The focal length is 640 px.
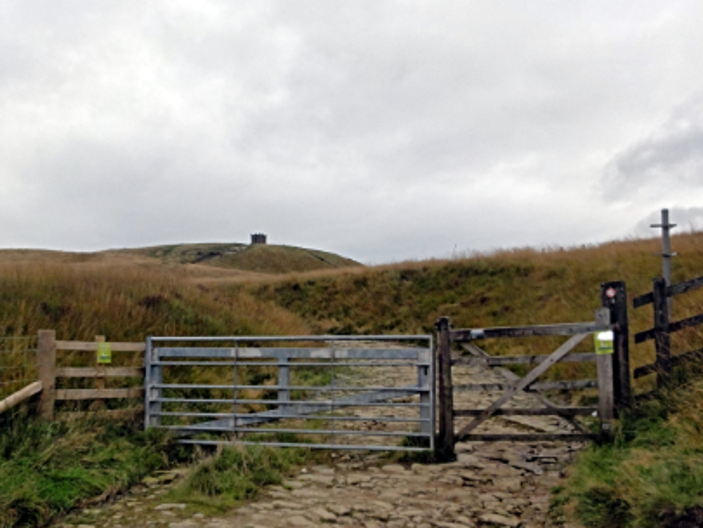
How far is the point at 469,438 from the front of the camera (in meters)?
8.56

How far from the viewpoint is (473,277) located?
25.6 metres

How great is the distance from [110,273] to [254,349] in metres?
8.36

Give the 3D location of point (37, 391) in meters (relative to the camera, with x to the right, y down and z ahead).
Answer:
(-4.01, 1.62, 7.85)

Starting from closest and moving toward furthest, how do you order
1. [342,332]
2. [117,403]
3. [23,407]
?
[23,407] < [117,403] < [342,332]

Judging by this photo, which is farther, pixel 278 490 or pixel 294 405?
pixel 294 405

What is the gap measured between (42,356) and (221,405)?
125 inches

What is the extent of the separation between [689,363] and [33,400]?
335 inches

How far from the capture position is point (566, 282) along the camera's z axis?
21.8m

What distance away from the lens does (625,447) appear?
7.74 m

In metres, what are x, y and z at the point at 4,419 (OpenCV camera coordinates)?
(-4.25, 1.90, 7.49)

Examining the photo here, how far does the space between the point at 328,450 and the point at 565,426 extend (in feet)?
13.0

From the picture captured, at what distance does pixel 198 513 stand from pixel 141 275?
11.6 meters

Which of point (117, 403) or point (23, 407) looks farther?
point (117, 403)

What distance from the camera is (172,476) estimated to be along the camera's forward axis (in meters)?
7.77

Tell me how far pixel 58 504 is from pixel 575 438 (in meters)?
6.28

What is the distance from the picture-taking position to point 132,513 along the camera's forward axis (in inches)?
248

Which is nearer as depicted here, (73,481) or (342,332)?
(73,481)

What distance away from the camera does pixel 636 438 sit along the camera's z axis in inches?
309

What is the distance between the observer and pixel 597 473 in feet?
22.4

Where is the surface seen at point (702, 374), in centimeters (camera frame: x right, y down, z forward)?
(437, 140, 827)

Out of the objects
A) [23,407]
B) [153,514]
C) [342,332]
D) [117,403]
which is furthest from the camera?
[342,332]

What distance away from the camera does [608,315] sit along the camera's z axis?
8.70 meters
